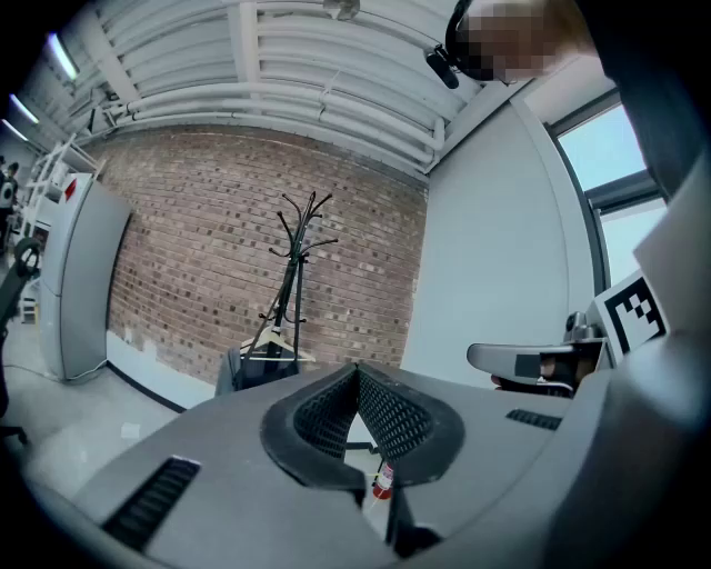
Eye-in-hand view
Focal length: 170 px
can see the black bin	No
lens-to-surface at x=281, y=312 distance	0.80 meters
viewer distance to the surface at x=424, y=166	1.31 meters
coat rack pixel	x=298, y=250
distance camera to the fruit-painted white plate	Fruit-painted white plate not visible
